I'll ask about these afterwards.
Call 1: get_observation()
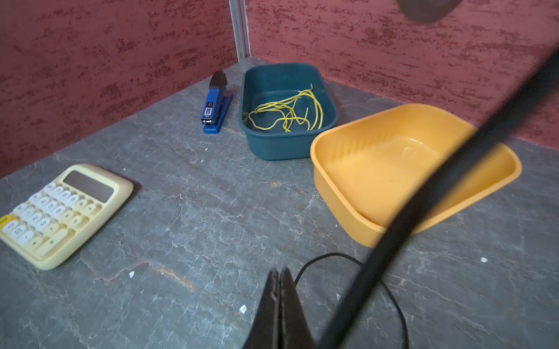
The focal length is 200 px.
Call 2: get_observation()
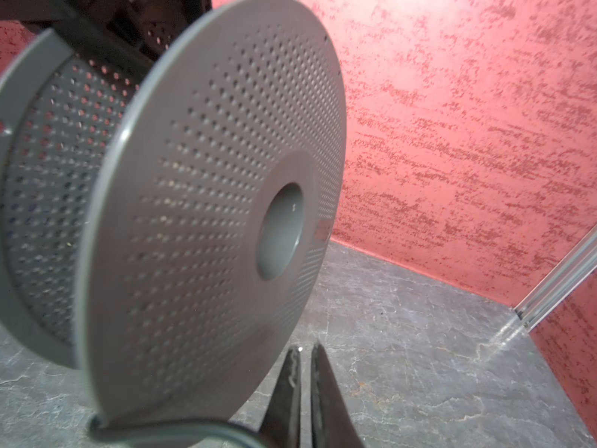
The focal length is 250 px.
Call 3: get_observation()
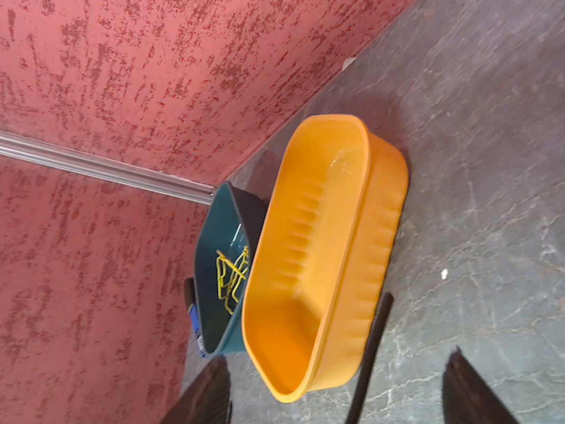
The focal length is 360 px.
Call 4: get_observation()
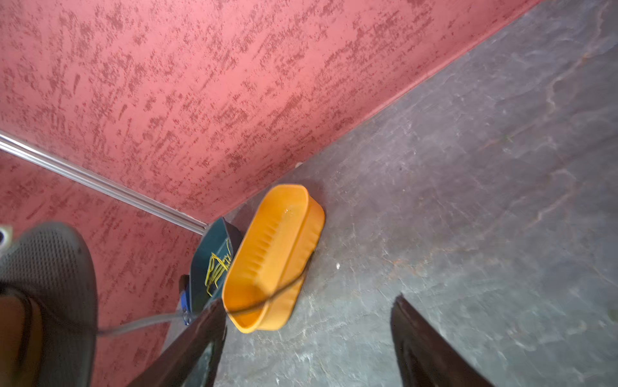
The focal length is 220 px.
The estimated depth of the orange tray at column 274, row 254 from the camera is 47.3 cm.
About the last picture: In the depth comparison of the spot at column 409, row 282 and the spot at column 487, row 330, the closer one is the spot at column 487, row 330.
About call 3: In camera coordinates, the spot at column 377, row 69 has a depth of 40.2 cm.
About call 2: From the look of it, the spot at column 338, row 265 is 53.8 cm from the camera.
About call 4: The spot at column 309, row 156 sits 60.2 cm from the camera.
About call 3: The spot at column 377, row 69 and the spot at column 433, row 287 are 24.7 cm apart.
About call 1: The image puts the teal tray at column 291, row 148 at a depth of 31.7 cm.
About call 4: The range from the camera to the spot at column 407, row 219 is 30.1 cm.
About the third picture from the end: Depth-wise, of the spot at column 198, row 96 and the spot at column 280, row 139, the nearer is the spot at column 198, row 96.
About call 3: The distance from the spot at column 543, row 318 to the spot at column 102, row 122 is 74.0 cm.
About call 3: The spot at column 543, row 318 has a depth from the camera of 20.5 cm.
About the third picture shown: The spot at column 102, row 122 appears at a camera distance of 71.4 cm.
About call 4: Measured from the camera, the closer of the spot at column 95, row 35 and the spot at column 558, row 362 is the spot at column 558, row 362.
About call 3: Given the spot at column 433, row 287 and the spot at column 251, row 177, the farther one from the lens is the spot at column 251, row 177.
